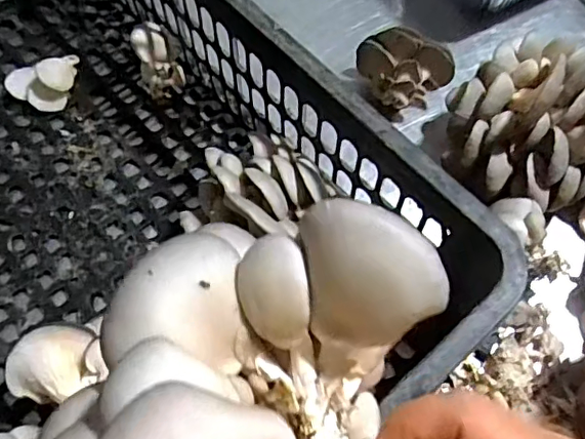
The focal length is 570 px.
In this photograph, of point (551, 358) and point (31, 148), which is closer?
point (551, 358)

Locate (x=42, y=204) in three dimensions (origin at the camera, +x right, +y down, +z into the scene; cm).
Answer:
(-23.0, -1.4, 54.5)

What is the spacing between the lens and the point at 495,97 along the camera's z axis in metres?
0.49

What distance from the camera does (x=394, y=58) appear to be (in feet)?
1.79

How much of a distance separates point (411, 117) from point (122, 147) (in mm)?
293

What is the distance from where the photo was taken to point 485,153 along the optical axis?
19.04 inches

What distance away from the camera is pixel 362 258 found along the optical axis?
18.3 cm

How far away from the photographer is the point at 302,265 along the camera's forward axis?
0.634 ft

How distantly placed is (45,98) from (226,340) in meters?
0.48

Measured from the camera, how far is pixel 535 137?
465mm

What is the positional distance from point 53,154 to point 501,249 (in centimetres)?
43.4

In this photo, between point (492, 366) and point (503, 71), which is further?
point (503, 71)

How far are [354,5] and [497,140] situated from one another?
10.14 inches

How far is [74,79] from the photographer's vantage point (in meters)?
0.60

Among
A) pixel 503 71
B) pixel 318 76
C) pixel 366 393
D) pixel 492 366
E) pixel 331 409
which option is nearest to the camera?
pixel 331 409

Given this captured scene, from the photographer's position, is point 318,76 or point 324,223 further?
point 318,76

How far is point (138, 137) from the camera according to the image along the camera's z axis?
1.909 feet

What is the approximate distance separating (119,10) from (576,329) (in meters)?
0.57

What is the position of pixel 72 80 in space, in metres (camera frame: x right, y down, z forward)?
(-0.222, -0.140, 0.596)

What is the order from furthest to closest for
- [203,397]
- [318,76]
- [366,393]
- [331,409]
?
[318,76] → [366,393] → [331,409] → [203,397]

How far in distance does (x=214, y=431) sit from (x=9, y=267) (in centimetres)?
43.8

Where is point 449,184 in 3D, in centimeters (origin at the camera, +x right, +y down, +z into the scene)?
(10.0, -2.3, 36.2)

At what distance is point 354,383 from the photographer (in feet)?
0.74
